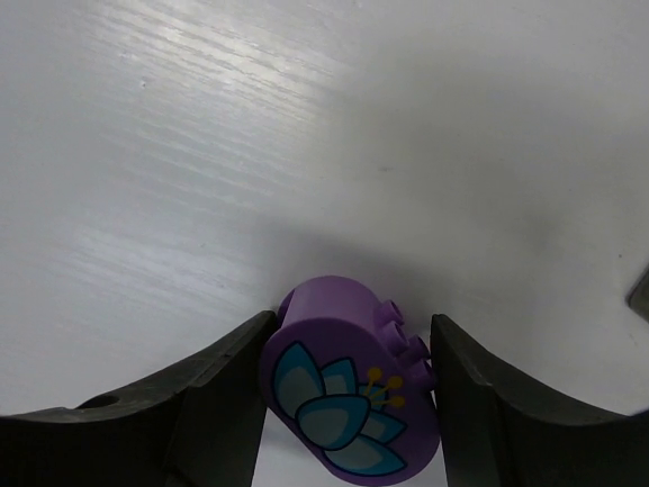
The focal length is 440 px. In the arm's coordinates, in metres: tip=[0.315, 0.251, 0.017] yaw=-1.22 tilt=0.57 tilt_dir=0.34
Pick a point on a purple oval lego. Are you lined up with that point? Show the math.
Purple oval lego: pixel (351, 408)
Where the gripper would land: (352, 323)
Error right in the picture: about 0.002 m
Error up in the picture: about -0.013 m
Picture right, in the arm's axes = (cos(yaw), sin(yaw)) = (cos(-1.22), sin(-1.22)) = (0.344, -0.939)
Picture up, in the arm's axes = (-sin(yaw), cos(yaw)) = (0.939, 0.344)
Move = error right * picture right + error up * picture up = 0.002 * (0.344, -0.939) + (-0.013) * (0.939, 0.344) = (-0.012, -0.006) m
Target = tip + move = (0.315, 0.251) + (-0.012, -0.006) = (0.303, 0.245) m
Distance to move = sqrt((-0.012)^2 + (-0.006)^2) = 0.013 m
Lined up (within 0.02 m)? 0.013 < 0.02, so yes
